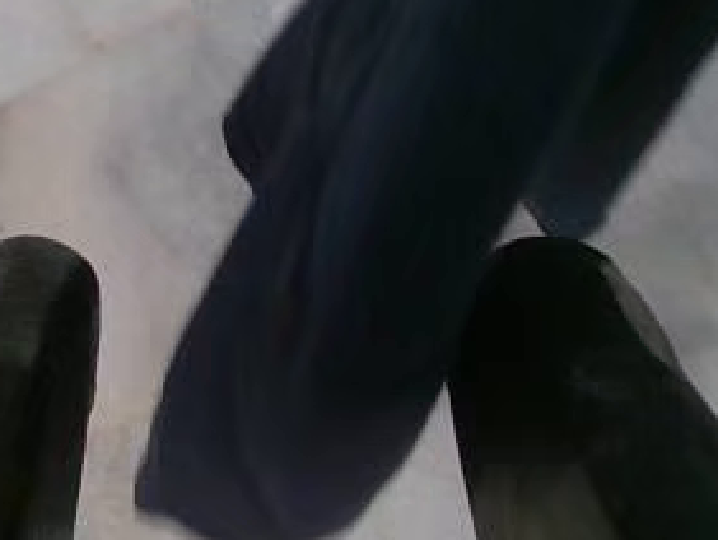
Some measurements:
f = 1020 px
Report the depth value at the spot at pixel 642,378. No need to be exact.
81 mm
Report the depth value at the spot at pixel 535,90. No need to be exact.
75 mm
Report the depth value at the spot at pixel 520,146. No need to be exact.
76 mm
